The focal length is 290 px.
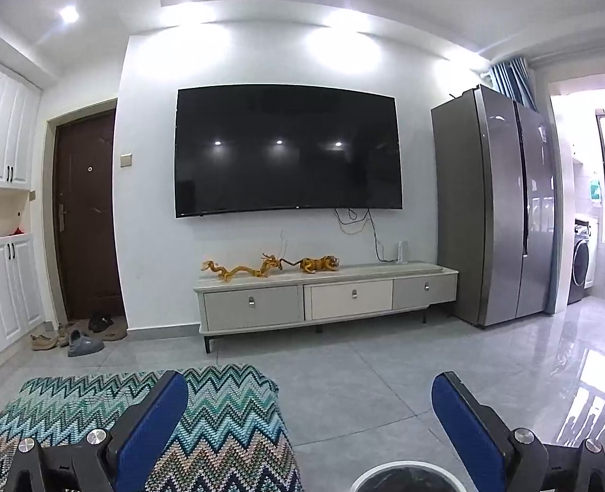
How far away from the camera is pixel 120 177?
166.3cm

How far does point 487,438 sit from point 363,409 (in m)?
1.181

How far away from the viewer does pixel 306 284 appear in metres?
1.722

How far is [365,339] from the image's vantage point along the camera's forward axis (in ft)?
5.780

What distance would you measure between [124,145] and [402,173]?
79.77 inches

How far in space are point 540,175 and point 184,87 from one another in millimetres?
2726

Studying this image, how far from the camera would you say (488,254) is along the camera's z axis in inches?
67.14

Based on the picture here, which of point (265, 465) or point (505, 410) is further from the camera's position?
point (505, 410)

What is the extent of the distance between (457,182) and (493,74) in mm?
1462

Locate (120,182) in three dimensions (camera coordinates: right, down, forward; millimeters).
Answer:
(-1212, -469, 1664)

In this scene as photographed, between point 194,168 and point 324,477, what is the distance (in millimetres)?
1732

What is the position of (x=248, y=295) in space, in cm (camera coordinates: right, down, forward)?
(-30.9, 27.8, 163.5)

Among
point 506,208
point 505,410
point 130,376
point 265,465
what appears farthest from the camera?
point 506,208

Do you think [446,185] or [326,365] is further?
[446,185]

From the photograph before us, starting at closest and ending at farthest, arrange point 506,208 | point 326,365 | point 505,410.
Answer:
point 505,410
point 326,365
point 506,208

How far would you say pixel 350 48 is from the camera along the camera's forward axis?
193.7cm

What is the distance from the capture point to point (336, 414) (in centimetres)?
103.0

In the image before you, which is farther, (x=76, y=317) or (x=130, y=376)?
(x=76, y=317)

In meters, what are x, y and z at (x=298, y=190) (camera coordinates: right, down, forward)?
(-0.024, -0.363, 1.884)

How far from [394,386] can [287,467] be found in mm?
1096

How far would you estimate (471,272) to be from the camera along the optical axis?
1865 mm

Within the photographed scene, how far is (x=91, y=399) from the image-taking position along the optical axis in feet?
1.247

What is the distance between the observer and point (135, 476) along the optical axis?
0.185 ft
